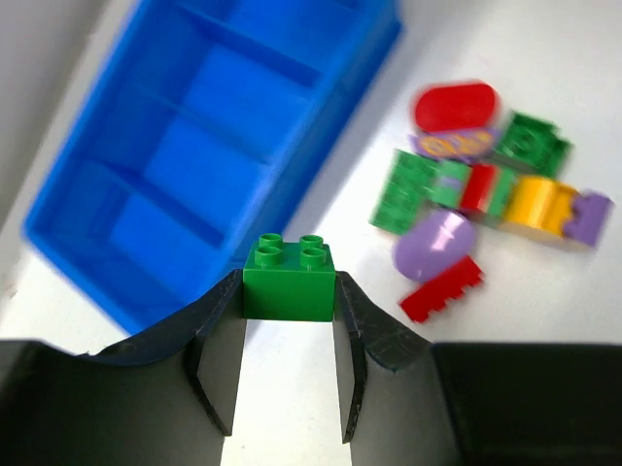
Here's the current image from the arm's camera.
Q1. A curtain drawn across the picture starting from the right side would cover which first, the red lego at (x=429, y=298) or the green lego at (x=288, y=277)?
[A] the green lego
[B] the red lego
A1. [B] the red lego

Q2. With x counting up from the image's left edge, would assigning the red lego at (x=429, y=298)'s x to the green lego at (x=288, y=277) by mistake give an x that is too small or too large?
[A] too large
[B] too small
A2. [A] too large

Q3. A laser rangefinder at the camera fires one pulse that strikes both the red lego at (x=429, y=298) and the green lego at (x=288, y=277). Does the reflection off the red lego at (x=429, y=298) come back earlier?
[A] yes
[B] no
A3. [B] no

Q4. Is the small purple brick at (x=593, y=206) lost if only the left half of the frame is kept?
[A] no
[B] yes
A4. [B] yes

Q5. Someone directly behind the camera, looking where it looks, wants to face the small purple brick at (x=593, y=206). Should they turn right or left?
[A] left
[B] right
A5. [B] right

